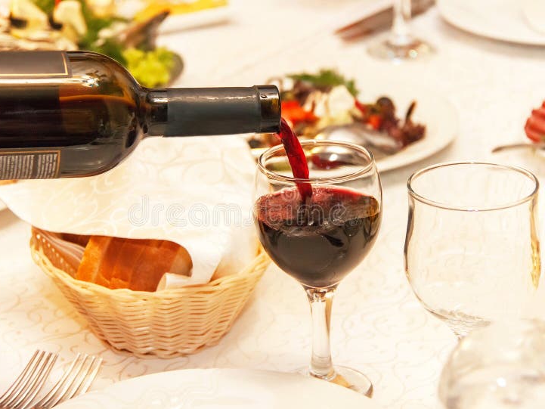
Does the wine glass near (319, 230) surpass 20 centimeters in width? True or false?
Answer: false
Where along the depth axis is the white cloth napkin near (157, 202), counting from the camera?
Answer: 80.0 centimeters
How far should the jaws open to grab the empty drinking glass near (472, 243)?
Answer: 7.7 centimeters
